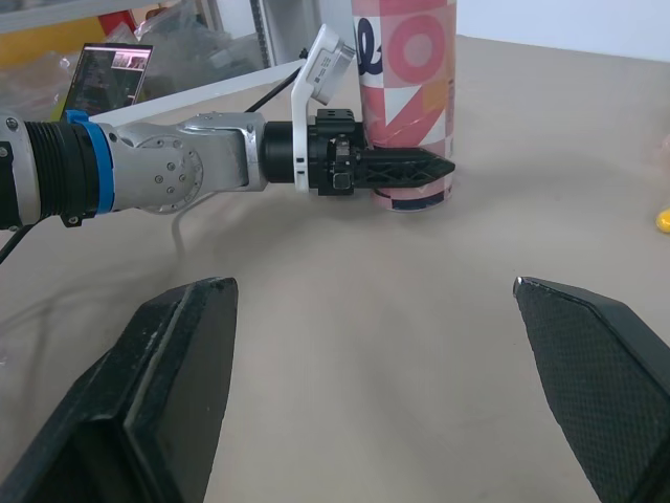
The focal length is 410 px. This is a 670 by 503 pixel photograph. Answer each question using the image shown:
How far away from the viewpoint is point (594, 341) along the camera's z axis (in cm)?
7.2

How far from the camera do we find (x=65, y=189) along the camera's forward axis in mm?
237

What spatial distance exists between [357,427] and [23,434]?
17.0 centimetres

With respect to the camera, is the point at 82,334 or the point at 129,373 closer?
the point at 129,373

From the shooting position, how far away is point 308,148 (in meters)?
0.287

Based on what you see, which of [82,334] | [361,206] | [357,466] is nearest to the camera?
[357,466]

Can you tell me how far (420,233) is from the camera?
294 millimetres

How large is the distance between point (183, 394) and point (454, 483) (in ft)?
0.412

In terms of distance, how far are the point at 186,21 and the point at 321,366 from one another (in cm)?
136.7

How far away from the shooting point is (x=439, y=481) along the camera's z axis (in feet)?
0.497

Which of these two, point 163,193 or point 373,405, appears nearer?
point 373,405

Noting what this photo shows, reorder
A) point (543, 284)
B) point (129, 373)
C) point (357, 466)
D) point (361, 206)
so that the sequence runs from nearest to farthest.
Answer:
point (129, 373) → point (543, 284) → point (357, 466) → point (361, 206)

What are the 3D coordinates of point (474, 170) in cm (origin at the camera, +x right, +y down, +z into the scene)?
(12.0, -7.3, 35.6)

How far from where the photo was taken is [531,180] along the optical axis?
13.06 inches

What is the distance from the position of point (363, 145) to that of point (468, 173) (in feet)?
0.361

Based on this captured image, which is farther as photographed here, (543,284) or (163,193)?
(163,193)

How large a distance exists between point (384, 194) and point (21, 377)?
260 millimetres

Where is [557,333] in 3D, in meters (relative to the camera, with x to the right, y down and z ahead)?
(0.045, 0.016, 0.084)

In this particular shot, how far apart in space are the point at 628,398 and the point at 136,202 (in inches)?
10.92

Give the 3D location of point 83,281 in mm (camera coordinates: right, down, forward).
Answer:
(-187, 20, 298)

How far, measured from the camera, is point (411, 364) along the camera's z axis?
0.202 meters

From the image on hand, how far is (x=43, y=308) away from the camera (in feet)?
0.916

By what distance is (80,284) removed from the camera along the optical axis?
0.295m
